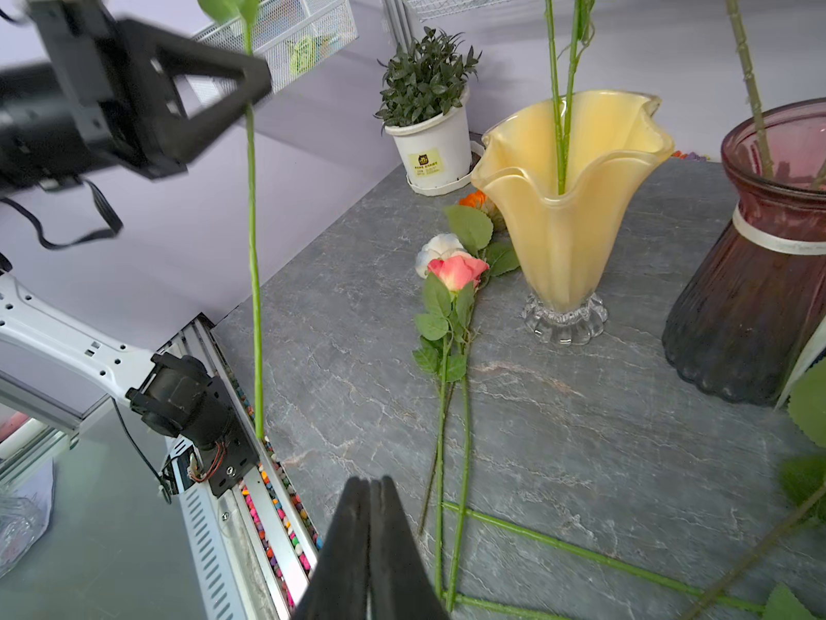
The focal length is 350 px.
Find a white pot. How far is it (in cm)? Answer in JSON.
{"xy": [433, 143], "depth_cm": 63.1}
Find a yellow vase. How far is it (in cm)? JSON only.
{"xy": [564, 229], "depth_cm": 28.7}
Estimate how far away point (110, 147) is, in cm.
17.4
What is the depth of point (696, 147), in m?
0.512
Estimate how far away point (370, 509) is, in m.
0.081
